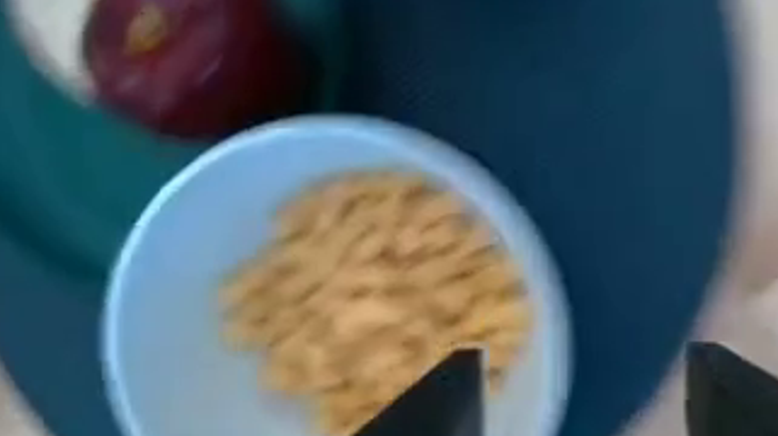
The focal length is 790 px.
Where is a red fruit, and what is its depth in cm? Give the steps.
Position in the image: (195, 52)
Endpoints: (95, 80), (280, 14)
Size in pixels = sqrt((280 - 95)^2 + (80 - 14)^2) = 196 px
True size: about 6.4 cm
Distance = focal length * true size / size in pixels = 790 * 6.4 / 196 = 25.8 cm
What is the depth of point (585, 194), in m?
0.318
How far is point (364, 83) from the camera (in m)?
0.340
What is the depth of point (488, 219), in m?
0.282
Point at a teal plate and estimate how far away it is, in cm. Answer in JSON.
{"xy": [69, 168], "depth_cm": 37.6}
